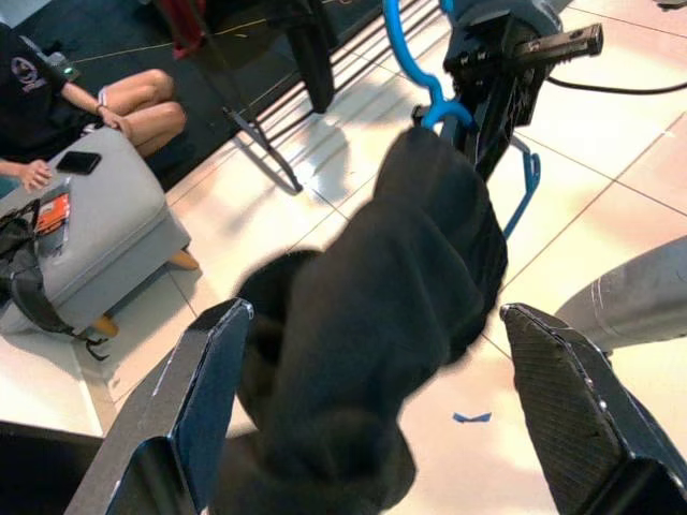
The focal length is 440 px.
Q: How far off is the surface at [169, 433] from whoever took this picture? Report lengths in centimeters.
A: 6.6 cm
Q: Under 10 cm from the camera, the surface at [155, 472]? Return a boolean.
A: true
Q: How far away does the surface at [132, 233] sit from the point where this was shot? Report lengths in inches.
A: 42.3 in
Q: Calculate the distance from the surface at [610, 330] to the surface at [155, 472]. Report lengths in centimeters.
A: 55.0 cm
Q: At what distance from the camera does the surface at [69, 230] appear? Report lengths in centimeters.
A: 106.5 cm
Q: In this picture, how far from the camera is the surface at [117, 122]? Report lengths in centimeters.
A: 131.7 cm
